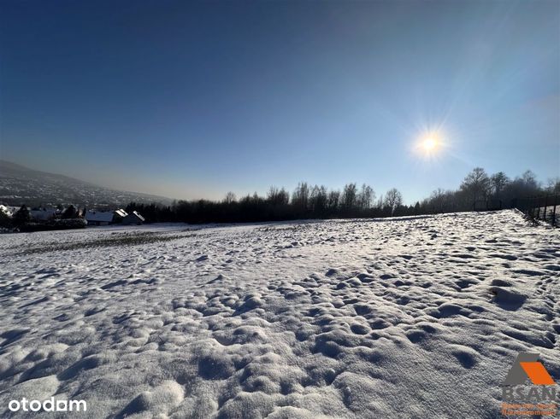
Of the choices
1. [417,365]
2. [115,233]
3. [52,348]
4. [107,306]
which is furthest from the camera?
[115,233]

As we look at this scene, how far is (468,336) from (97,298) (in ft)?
28.4

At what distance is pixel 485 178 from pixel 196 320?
102753 mm

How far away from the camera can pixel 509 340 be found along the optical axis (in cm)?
335

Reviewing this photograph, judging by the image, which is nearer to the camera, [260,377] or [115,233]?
[260,377]

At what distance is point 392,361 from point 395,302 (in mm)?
1941

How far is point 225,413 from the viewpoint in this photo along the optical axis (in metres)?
2.56

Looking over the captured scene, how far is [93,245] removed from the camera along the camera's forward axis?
18797 millimetres

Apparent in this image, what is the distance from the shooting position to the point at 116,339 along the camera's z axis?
4.18 metres

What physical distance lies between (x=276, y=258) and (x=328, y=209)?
62.0 metres

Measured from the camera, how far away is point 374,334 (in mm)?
3793

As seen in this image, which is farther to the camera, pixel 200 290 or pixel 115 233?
pixel 115 233

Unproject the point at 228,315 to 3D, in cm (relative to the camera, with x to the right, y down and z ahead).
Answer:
(-114, 236, 490)

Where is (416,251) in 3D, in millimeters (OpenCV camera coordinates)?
(5349, 1638, 8625)

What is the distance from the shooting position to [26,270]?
9.66 meters

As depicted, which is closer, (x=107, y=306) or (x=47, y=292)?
(x=107, y=306)

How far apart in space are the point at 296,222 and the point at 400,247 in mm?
35436

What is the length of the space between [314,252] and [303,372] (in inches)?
283

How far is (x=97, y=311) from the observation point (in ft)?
17.7

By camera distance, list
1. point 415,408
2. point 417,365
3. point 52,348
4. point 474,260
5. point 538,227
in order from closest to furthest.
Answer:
point 415,408
point 417,365
point 52,348
point 474,260
point 538,227

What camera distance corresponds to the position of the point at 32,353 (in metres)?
3.87

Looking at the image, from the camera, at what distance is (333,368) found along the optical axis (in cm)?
316

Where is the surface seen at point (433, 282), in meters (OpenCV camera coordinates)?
(3.88, 1.85, 5.56)
